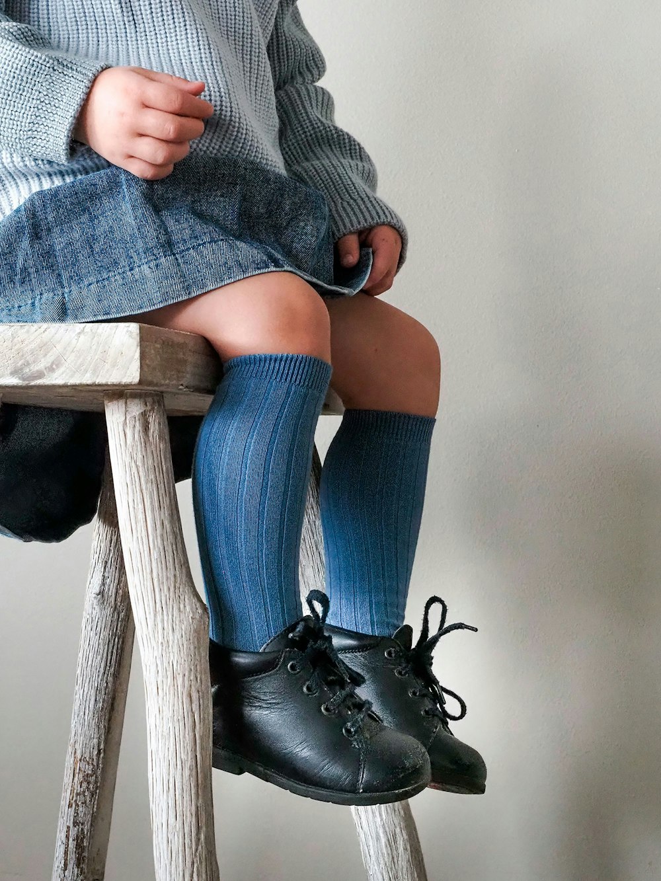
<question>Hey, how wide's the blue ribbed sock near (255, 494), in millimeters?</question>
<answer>68 millimeters</answer>
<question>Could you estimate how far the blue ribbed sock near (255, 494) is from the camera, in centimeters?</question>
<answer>77.5 centimeters</answer>
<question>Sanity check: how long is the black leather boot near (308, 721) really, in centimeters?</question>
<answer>15.1 centimeters</answer>
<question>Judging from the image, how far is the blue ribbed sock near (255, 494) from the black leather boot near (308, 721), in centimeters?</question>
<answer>13.9 centimeters</answer>
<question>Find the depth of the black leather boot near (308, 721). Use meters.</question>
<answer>0.767 meters</answer>
